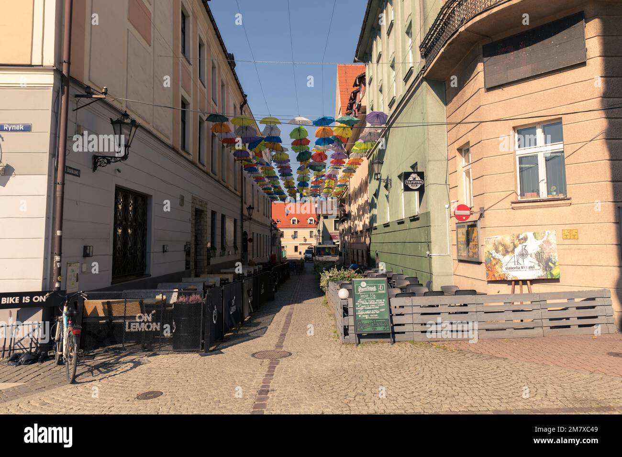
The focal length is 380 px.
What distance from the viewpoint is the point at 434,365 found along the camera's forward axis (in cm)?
654

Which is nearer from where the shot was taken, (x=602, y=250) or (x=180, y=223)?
(x=602, y=250)

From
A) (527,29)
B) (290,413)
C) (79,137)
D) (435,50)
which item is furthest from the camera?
(435,50)

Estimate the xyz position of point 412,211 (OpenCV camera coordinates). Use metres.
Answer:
(3.83, -0.66, 14.23)

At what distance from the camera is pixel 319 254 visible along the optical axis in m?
32.3

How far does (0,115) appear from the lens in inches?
295

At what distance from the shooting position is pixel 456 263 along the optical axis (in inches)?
463

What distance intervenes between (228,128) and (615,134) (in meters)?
13.7

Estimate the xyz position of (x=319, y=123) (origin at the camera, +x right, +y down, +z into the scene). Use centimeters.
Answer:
(33, -416, 1491)

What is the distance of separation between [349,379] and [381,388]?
2.01 feet

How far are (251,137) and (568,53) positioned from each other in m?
11.9

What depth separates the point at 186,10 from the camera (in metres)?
16.5

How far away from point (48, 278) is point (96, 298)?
3.16 feet

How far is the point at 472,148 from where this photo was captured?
422 inches

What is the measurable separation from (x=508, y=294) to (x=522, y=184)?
328cm

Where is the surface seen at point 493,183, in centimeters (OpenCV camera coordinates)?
(478, -119, 992)

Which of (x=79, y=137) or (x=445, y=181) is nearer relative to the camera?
(x=79, y=137)

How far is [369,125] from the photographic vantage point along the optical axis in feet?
68.4

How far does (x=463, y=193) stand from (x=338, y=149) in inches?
331

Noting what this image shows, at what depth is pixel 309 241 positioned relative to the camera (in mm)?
79438

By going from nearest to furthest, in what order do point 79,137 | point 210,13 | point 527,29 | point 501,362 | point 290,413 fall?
point 290,413, point 501,362, point 79,137, point 527,29, point 210,13

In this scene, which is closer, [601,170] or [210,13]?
[601,170]

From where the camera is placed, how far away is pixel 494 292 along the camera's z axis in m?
9.65
